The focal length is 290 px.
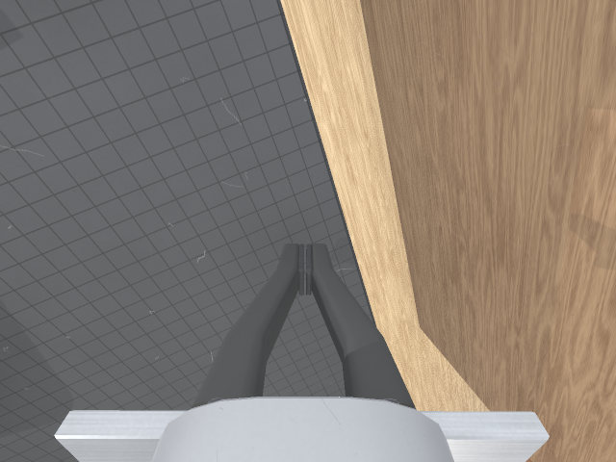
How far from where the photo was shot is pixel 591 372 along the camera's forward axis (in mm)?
497

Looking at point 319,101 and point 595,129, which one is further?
point 319,101

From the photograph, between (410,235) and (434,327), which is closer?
(410,235)

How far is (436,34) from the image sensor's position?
511mm

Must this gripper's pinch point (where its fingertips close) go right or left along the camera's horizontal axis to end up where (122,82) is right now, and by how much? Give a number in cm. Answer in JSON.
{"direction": "left", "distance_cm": 6.1}

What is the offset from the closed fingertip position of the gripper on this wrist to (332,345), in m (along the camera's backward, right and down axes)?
(-0.048, 0.016, 0.059)

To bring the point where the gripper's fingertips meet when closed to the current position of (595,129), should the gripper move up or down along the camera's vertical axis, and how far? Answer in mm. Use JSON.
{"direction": "up", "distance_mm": 131}

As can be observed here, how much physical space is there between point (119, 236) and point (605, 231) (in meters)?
0.53

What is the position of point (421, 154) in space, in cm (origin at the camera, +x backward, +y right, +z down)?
(-71.1, 27.6, -18.7)

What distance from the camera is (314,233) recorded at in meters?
0.14

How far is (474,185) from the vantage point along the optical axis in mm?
577

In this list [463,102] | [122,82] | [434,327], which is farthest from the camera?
[434,327]

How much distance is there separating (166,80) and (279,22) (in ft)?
0.14

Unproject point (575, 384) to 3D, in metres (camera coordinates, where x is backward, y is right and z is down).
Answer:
(-0.543, 0.498, 0.286)

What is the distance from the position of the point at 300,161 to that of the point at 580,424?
32.04 inches

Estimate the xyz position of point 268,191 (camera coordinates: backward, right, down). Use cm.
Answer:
(-12.7, -1.7, -1.7)

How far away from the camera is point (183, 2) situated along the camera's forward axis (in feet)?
0.30

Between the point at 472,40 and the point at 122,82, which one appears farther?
the point at 472,40

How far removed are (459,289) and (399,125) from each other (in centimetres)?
47.2

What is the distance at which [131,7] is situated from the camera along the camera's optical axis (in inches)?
3.54

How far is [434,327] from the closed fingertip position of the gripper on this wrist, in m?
1.14

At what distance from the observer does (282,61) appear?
107mm

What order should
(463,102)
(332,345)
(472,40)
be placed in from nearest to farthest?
(332,345)
(472,40)
(463,102)

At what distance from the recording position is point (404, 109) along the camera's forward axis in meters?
0.70

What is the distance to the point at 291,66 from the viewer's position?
0.11m

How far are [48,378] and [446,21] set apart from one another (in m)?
0.64

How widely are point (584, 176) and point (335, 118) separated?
553mm
